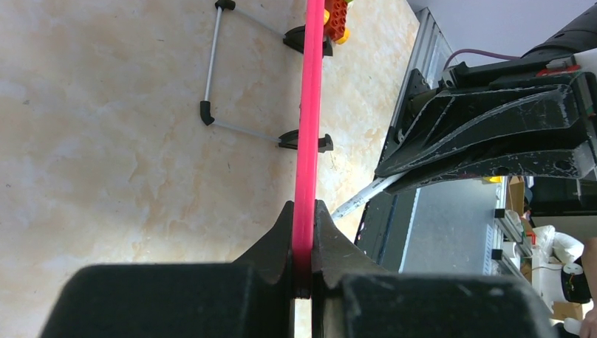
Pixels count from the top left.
depth of pixel column 458, row 155 -> 215 millimetres
What's the range from the camera to pixel column 284, row 90? -> 423 millimetres
Need depth of pixel column 521, row 194 from the camera. -> 1053 millimetres
